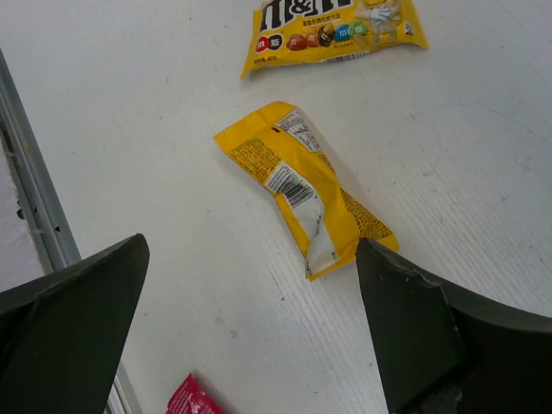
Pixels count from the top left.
- For pixel <254, 14> and pixel <409, 311>, whose distance to the camera is larger?
- Pixel <254, 14>.
- Need to know if pixel <283, 139> is further from the camera than pixel <127, 286>. Answer yes or no.
- Yes.
- What's the spatial distance between pixel <344, 132> and pixel <127, 286> in centimeters?
- Approx. 18.9 centimetres.
